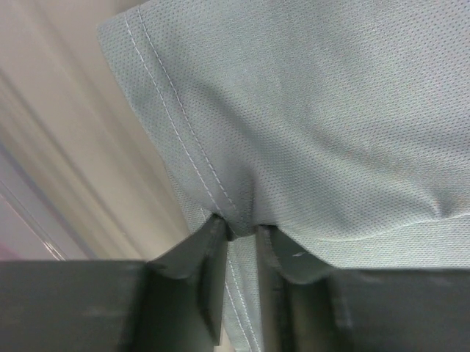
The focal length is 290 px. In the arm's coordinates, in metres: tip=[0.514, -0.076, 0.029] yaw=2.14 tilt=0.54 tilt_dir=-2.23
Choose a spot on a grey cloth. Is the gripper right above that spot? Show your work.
Grey cloth: at (312, 119)
Going straight down, the gripper lands at: (240, 213)
Error right in the image ≈ 0.032 m
Error up in the image ≈ 0.051 m
Image right, in the arm's axes = (cos(yaw), sin(yaw)) = (cos(2.14), sin(2.14)) = (-0.539, 0.842)
Image up, in the arm's axes = (-sin(yaw), cos(yaw)) = (-0.842, -0.539)
Move = error right × image right + error up × image up = 0.032 × (-0.539, 0.842) + 0.051 × (-0.842, -0.539) = (-0.060, -0.001) m
Goal = tip + move = (0.514, -0.076) + (-0.060, -0.001) = (0.454, -0.077) m
Distance to move = √((-0.060)² + (-0.001)²) = 0.060 m
Lined up (within 0.02 m)? 0.060 ≥ 0.02, so no
